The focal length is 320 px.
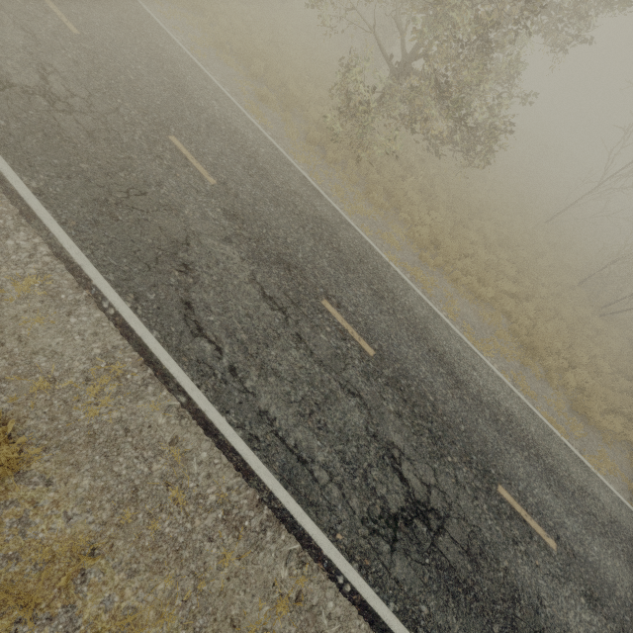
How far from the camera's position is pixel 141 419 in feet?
16.1

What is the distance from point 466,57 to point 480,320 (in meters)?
7.90

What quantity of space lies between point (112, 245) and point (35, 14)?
771 centimetres

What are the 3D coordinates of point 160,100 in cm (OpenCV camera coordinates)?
(-434, -602, 881)

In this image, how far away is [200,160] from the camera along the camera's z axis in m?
8.25

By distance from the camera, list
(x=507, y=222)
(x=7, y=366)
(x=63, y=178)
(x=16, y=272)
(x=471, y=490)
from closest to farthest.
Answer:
(x=7, y=366), (x=16, y=272), (x=63, y=178), (x=471, y=490), (x=507, y=222)

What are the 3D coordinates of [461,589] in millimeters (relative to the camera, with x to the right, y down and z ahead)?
(2573, 4857, 5621)

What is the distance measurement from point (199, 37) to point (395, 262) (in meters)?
12.0

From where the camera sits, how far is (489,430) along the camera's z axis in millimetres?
8070

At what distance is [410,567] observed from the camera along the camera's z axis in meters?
5.43

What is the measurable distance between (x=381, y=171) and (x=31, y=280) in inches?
507

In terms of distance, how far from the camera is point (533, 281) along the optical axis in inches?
597

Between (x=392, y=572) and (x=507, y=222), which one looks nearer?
(x=392, y=572)

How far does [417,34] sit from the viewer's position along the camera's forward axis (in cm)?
908

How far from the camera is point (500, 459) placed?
772 cm

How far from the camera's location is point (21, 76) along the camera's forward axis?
6992mm

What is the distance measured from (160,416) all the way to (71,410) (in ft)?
3.85

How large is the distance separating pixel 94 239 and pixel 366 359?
5.99 meters

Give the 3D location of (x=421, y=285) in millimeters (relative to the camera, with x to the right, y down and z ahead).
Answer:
(3562, -1054, 10703)

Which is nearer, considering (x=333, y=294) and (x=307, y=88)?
(x=333, y=294)

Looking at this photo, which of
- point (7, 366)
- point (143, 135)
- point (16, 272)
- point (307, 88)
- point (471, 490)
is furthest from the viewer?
point (307, 88)

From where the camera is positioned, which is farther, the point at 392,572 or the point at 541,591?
the point at 541,591

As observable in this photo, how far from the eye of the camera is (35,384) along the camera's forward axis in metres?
4.38
